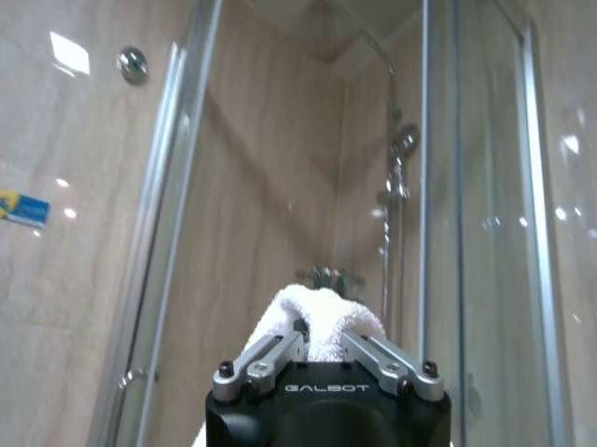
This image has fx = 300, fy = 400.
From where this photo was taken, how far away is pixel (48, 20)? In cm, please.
about 97.1 cm

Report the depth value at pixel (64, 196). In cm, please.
about 93.5 cm

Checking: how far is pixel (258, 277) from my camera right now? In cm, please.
about 127.2 cm

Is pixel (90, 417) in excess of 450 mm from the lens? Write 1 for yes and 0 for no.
1

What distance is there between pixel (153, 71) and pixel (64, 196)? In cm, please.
about 45.5 cm

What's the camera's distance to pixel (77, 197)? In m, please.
about 0.954 m

